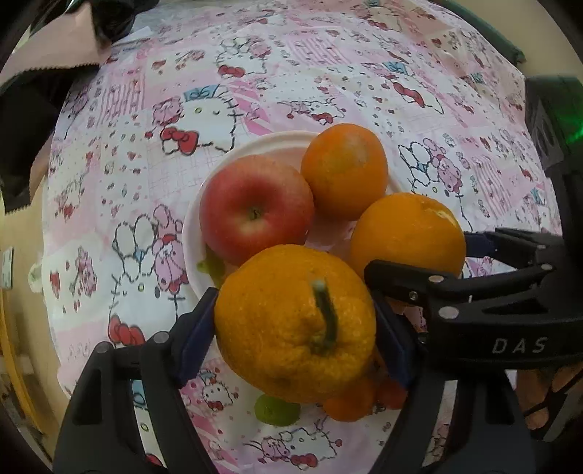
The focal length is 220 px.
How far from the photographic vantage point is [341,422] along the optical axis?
13.9 centimetres

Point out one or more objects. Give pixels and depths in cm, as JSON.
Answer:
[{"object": "white plate", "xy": [193, 219], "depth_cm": 16.8}, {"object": "red apple", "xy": [255, 212], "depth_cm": 12.9}]

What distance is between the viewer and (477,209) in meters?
0.22

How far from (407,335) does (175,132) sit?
27.8cm

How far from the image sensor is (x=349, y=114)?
0.810ft

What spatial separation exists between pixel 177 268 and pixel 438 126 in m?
0.38

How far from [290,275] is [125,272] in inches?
6.94

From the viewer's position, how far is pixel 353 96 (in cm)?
26.2

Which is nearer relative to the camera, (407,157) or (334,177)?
(334,177)

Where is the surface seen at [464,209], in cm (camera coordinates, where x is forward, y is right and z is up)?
(22.1, 21.6, 3.0)

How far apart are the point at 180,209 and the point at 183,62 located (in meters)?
0.28

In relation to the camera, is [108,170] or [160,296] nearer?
[160,296]

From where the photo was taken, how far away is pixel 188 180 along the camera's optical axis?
19.9 cm

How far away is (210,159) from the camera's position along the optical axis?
208mm

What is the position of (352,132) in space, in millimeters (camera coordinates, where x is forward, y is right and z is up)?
(157, 46, 78)

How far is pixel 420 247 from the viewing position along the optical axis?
0.345ft

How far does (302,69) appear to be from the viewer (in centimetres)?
27.5

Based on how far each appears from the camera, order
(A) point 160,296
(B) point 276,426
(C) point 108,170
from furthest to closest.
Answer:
(C) point 108,170, (A) point 160,296, (B) point 276,426
